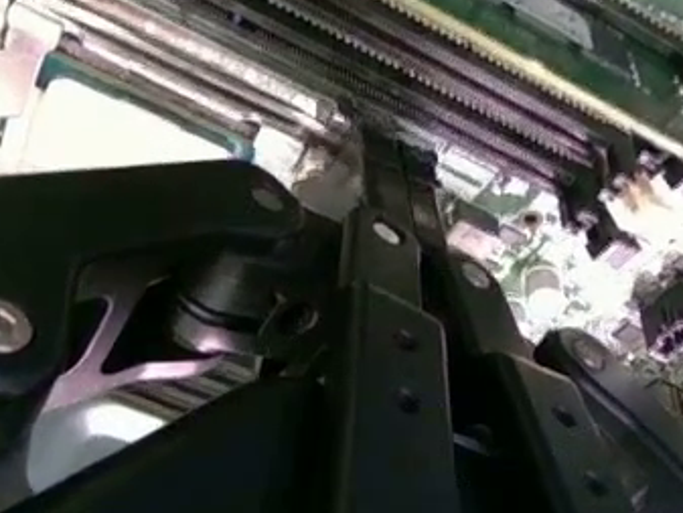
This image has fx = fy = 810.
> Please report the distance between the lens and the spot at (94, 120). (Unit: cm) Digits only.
15.1
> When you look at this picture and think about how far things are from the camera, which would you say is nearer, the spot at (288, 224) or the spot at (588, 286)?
spot at (288, 224)
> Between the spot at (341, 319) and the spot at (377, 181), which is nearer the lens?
spot at (341, 319)
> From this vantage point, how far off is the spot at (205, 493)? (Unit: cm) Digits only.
7.0
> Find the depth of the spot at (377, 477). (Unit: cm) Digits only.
7.0
